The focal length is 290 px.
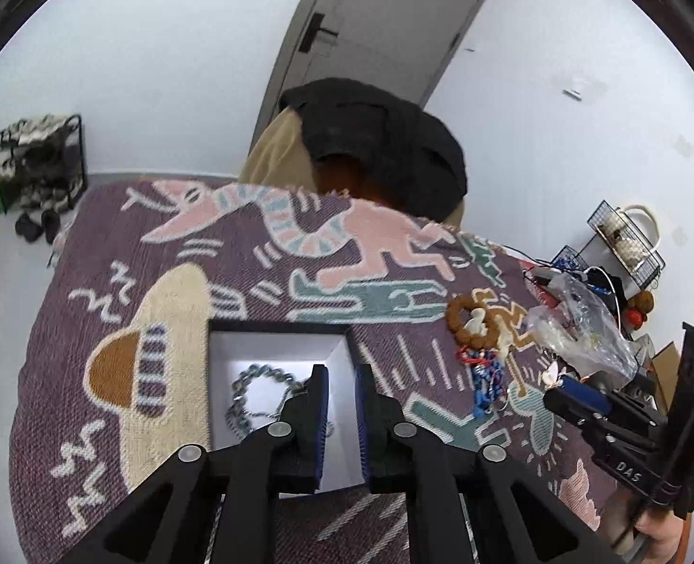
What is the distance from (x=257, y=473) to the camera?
0.186 ft

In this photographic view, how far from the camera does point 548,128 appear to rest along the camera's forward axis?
81.8 centimetres

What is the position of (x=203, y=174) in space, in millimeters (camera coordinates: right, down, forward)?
(-823, -636, 1470)

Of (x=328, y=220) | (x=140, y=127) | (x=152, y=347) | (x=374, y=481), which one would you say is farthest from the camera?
(x=140, y=127)

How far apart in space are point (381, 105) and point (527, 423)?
636 mm

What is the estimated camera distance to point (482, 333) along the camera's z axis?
34.3 cm

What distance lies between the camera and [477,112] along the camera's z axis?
113.7 centimetres

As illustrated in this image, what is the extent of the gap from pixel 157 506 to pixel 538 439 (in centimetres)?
40.4

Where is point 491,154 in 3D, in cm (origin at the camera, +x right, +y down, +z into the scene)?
(64.1, -57.0, 109.5)

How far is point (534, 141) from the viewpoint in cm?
88.6

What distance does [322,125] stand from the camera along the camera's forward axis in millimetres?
487

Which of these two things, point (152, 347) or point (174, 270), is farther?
point (174, 270)

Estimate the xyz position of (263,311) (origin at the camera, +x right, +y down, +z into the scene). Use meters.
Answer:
(-0.077, 0.027, 0.261)

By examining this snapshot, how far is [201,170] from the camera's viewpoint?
144.6 centimetres

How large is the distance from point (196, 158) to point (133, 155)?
390mm

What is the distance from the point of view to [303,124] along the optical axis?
0.484m

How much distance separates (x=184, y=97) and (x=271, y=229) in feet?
4.423

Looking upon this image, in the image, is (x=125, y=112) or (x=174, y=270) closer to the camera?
(x=174, y=270)

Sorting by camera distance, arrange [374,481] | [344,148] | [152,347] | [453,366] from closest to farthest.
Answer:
[374,481] → [152,347] → [453,366] → [344,148]

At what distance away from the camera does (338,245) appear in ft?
1.221

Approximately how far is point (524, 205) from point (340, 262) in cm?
97.3

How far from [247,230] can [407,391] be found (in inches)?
9.76

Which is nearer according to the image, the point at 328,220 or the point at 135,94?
the point at 328,220
